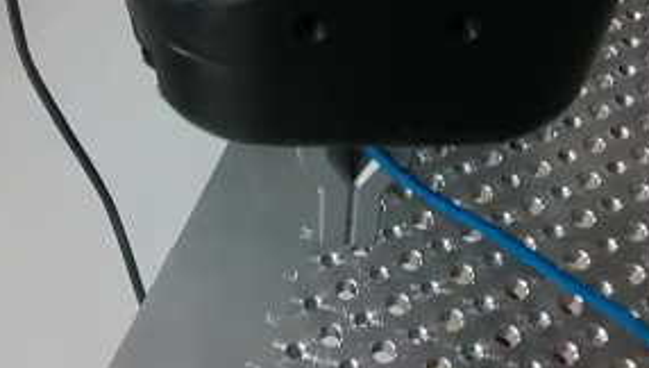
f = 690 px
Which is the closer of the two, point (173, 298) or point (609, 42)?

point (173, 298)

Depth of point (248, 171) from the viewer?

298 mm

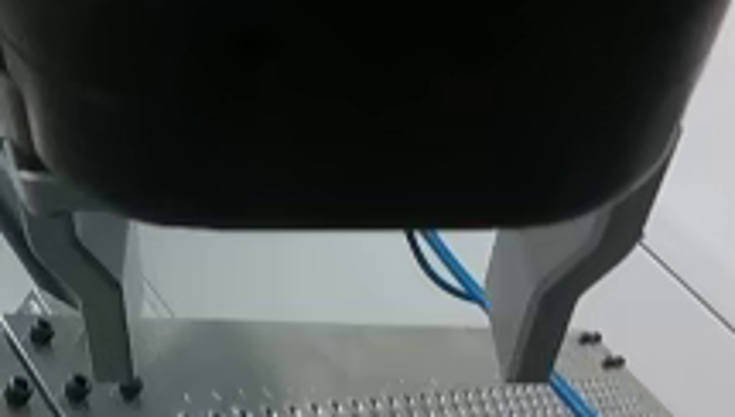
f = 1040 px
Which is the closer of the two, point (189, 261) or point (182, 346)?

point (182, 346)

Depth of point (199, 405) from the viewer?

444 mm

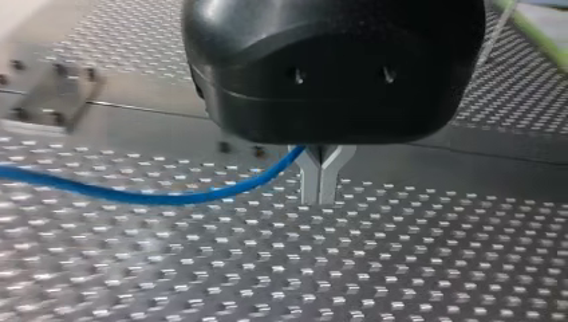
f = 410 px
Which is the closer of the two, point (256, 307) or point (153, 179)?

point (256, 307)

Depth of point (320, 247) from the viewer?

295 mm

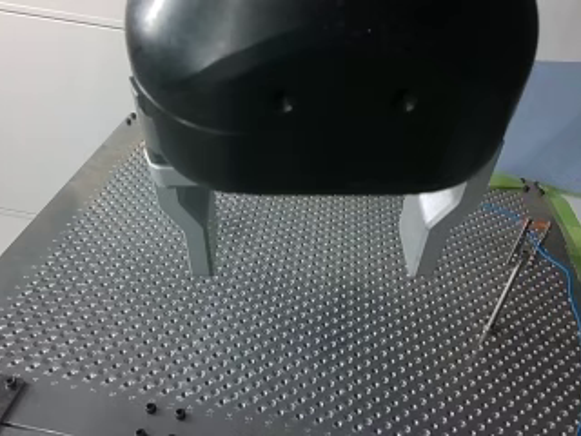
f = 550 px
Which is the closer of the two, point (327, 380) or point (565, 255)?

point (327, 380)

Depth of point (538, 133) from the viewer?

1228 mm

